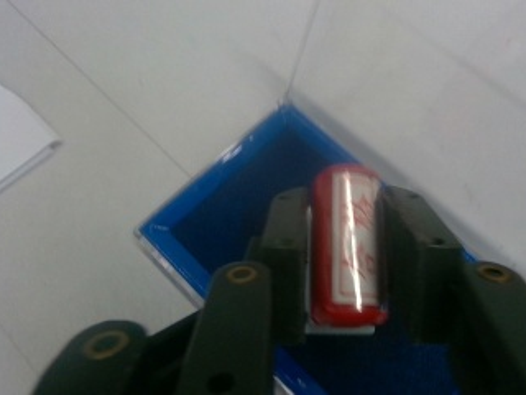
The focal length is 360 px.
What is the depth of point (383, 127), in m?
0.18
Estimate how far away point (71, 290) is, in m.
0.14
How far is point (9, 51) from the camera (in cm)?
18.2
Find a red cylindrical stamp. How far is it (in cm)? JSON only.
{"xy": [346, 303], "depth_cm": 8.4}
